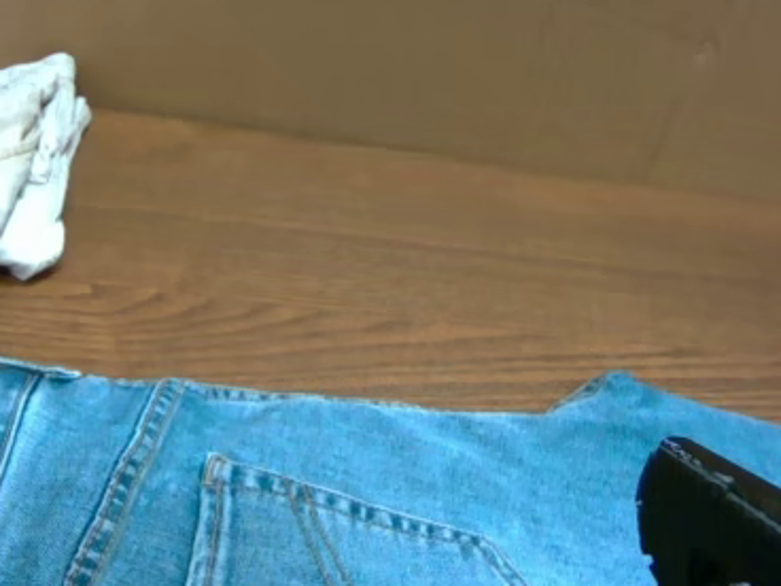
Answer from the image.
### Seen in this image, does the gripper lie left or right of the jeans at column 183, row 489?
a. left
b. right
b

### Would a 0.21 meters advance of the gripper leave its fingertips short of the spot where they're even with the jeans at column 183, row 489?
a. Yes
b. No
b

### Which 3D move takes the pocket at column 298, row 542 to the jeans at column 183, row 489, stated as camera left/right, up/down and forward/back distances?
a. right by 0.047 meters; up by 0.016 meters; forward by 0.012 meters
b. left by 0.047 meters; up by 0.016 meters; forward by 0.012 meters
b

